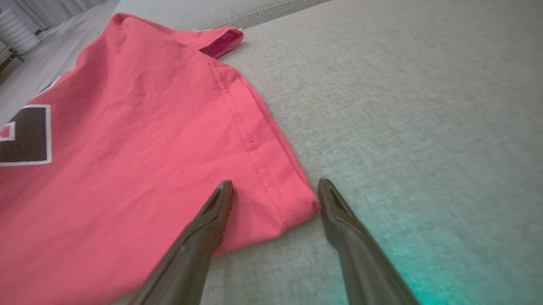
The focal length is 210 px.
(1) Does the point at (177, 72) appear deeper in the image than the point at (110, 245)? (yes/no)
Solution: yes
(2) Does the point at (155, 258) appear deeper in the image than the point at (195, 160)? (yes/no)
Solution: no
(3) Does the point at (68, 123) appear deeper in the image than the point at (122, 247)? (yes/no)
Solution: yes
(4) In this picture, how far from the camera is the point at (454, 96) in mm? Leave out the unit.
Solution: 114
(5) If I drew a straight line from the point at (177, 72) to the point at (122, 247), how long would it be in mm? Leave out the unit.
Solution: 124
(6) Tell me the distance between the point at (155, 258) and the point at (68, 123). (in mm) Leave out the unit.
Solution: 133
